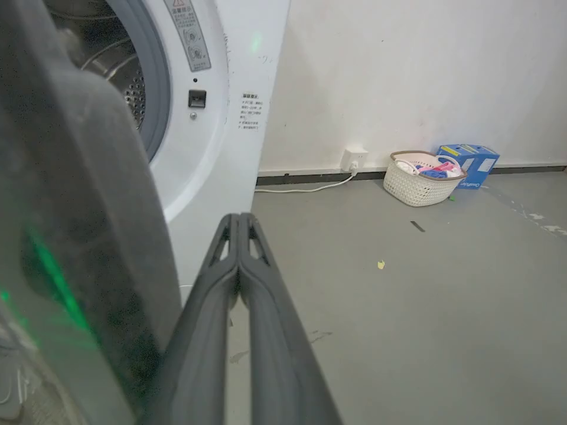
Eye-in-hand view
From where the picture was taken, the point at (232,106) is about 0.363 m away.
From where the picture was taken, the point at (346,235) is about 1.015 m away.
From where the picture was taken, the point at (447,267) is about 1.002 m away.
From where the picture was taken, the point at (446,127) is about 1.372 m away.
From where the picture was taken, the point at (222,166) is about 0.405 m away.
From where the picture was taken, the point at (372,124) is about 1.199 m away.
